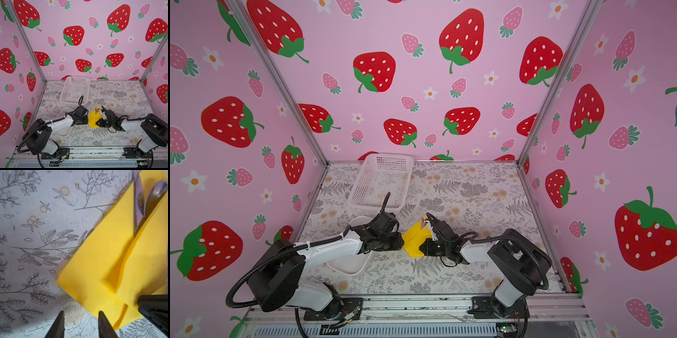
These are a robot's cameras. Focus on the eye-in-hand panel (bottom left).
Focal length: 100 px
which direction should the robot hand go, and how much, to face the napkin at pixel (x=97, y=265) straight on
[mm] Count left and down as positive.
-20, -28

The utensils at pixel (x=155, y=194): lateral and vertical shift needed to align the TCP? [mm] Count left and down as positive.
-94, -99

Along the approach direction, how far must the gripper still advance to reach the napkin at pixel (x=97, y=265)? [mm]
41

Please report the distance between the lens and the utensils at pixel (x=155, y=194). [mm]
125

